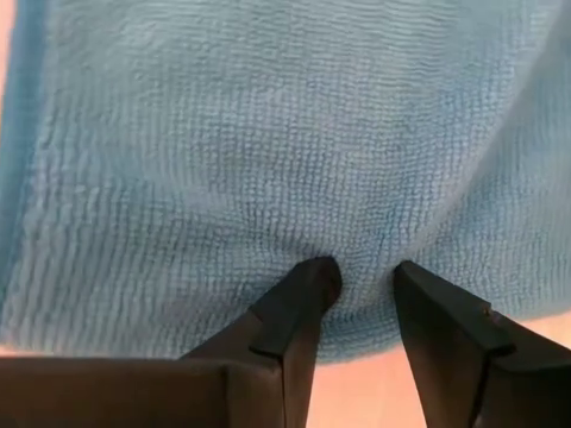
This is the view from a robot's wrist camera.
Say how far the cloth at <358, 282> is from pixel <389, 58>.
64 millimeters
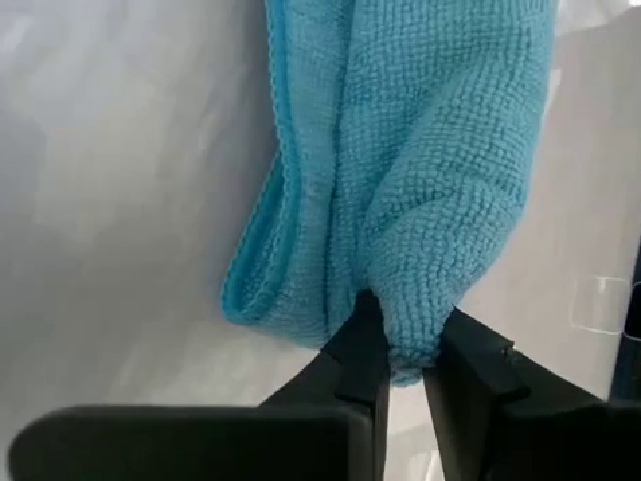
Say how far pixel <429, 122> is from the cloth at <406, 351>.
56 millimeters
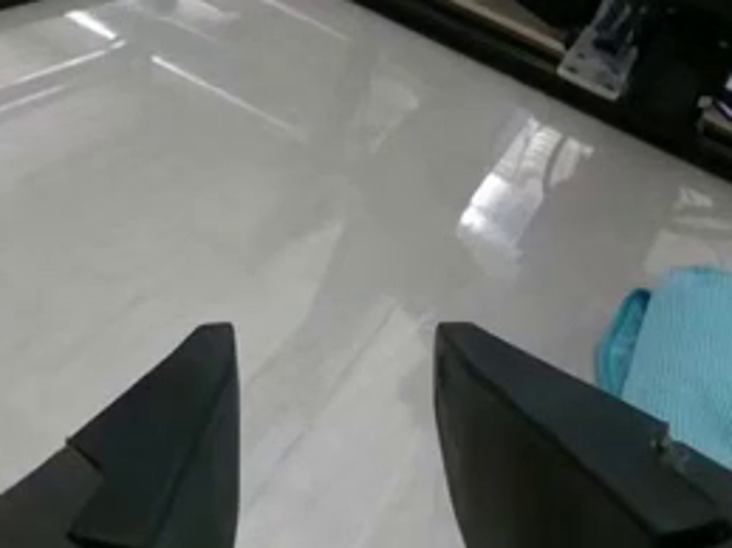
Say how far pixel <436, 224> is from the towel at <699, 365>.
177 millimeters
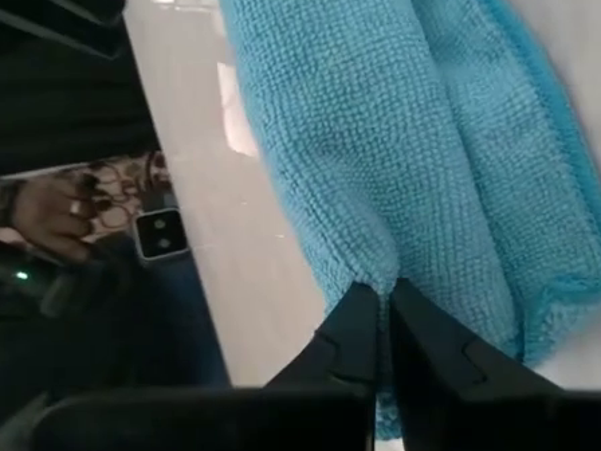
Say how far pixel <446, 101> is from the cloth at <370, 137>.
24 millimeters
